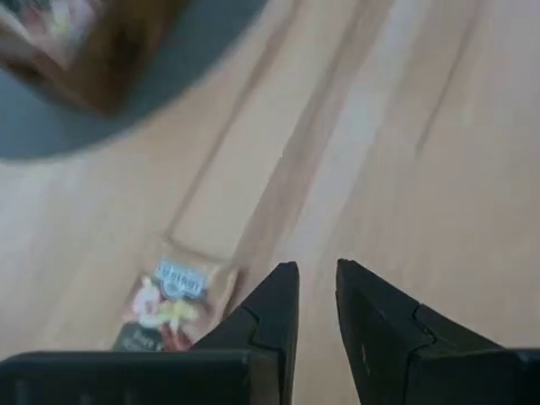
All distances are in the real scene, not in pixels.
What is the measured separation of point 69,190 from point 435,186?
0.814 ft

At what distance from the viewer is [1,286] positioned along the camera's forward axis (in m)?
0.256

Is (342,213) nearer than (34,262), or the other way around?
(342,213)

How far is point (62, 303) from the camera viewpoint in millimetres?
234

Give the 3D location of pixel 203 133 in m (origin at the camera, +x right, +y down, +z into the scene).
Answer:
(-0.045, -0.047, 0.250)

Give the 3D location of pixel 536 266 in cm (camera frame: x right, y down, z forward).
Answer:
(12.0, 2.9, 15.9)

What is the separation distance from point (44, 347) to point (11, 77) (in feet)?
0.872

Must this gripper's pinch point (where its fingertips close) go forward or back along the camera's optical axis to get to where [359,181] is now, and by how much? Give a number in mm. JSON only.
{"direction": "forward", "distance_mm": 92}

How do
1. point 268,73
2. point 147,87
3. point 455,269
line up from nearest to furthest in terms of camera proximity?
point 455,269, point 268,73, point 147,87

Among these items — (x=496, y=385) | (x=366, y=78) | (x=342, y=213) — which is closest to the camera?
(x=496, y=385)

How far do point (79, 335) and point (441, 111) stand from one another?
9.80 inches

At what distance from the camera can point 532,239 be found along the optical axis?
163mm

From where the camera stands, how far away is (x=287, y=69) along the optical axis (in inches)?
9.74

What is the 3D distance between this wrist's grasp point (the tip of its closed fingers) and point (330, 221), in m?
0.091

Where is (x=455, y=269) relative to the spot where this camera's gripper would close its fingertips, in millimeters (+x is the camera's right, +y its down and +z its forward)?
(74, 11, 60)

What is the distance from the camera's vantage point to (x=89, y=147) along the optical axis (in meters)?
0.279

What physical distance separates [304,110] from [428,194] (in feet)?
0.301

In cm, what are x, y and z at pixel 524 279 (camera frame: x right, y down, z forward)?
(11.4, 3.4, 15.8)

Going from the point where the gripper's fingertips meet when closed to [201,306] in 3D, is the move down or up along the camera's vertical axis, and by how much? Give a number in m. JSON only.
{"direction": "down", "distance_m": 0.038}

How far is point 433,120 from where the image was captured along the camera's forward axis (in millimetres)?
200

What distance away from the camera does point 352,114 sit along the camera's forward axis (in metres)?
0.218

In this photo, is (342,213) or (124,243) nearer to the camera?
(342,213)

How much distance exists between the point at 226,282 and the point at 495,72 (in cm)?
19.1

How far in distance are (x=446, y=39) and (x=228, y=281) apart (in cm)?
19.3

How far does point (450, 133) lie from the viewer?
0.194m

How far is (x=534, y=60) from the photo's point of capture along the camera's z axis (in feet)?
0.638

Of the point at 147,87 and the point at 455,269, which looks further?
the point at 147,87
